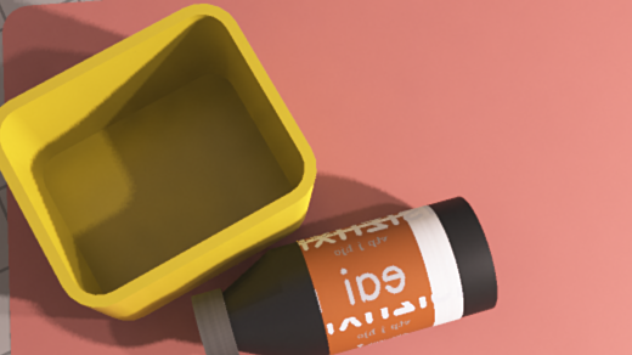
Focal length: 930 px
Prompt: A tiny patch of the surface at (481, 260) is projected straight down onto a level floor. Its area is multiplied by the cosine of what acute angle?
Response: about 13 deg

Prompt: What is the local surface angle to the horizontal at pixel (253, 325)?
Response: about 32 deg

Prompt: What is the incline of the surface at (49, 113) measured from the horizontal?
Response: about 90 deg

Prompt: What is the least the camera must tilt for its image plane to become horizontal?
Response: about 13 deg

